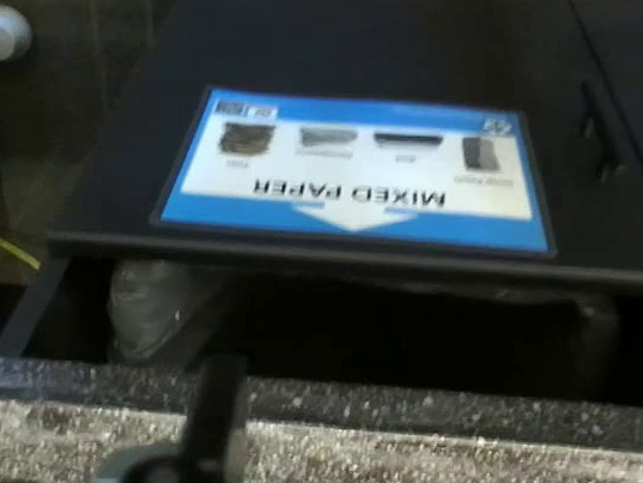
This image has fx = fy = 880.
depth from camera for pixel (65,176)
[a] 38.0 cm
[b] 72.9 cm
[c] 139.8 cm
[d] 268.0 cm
[c]
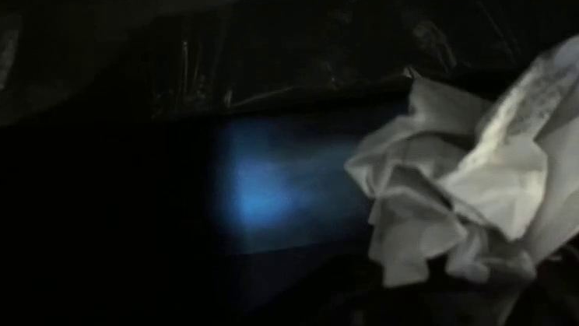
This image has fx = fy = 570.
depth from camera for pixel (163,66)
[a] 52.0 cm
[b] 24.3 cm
[a]
